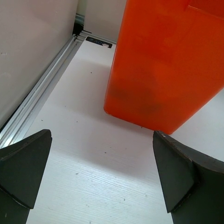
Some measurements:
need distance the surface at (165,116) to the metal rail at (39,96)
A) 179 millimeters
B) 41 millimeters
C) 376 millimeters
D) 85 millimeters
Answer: C
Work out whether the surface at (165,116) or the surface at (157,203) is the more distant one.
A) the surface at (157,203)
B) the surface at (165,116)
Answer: B
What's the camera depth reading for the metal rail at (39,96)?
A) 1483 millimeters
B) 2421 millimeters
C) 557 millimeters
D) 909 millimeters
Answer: C
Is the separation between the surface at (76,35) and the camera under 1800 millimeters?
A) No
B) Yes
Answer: B
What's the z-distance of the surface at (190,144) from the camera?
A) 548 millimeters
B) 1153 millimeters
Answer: A
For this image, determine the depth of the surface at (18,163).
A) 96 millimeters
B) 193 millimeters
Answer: A
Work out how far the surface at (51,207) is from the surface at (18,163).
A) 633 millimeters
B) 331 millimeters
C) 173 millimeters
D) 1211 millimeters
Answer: B
